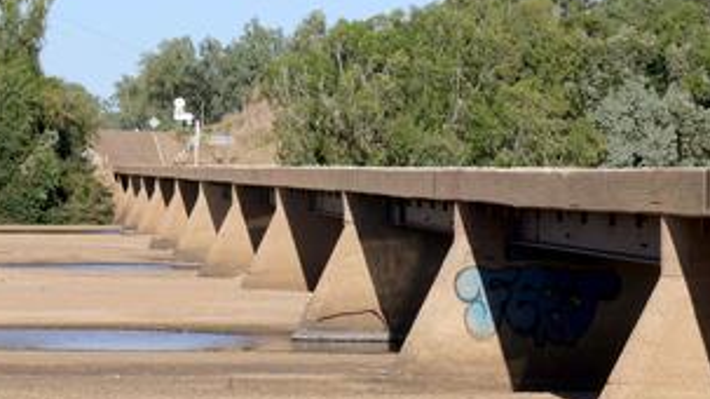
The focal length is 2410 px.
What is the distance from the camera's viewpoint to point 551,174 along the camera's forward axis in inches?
1395

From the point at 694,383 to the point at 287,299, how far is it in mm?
35706

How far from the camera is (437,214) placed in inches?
1974

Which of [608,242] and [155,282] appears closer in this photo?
[608,242]

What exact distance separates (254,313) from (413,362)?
60.9 ft

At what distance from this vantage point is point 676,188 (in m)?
29.1

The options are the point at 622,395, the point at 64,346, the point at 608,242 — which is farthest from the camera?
the point at 64,346

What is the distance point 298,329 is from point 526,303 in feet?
38.4

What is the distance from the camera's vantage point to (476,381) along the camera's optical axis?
39.2 meters

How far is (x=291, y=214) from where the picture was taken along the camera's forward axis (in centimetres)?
6929

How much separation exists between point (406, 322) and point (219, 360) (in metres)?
8.72

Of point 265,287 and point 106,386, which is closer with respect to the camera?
point 106,386

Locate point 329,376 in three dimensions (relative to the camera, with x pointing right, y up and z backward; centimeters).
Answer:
(-42, -292, -3999)

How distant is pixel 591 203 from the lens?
33780mm

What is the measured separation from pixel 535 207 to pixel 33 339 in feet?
47.9

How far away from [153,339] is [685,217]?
22.2 metres

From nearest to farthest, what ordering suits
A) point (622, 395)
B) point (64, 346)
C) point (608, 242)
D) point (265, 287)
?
1. point (622, 395)
2. point (608, 242)
3. point (64, 346)
4. point (265, 287)

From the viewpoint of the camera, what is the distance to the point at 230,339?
49.9 metres

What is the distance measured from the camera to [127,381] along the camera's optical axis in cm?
3799

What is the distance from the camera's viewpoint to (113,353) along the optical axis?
44812 mm

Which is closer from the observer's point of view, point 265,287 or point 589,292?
point 589,292

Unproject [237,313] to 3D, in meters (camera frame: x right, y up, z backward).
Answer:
(-2.79, -2.71, -57.89)

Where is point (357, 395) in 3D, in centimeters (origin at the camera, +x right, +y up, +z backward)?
(4, -290, -3586)
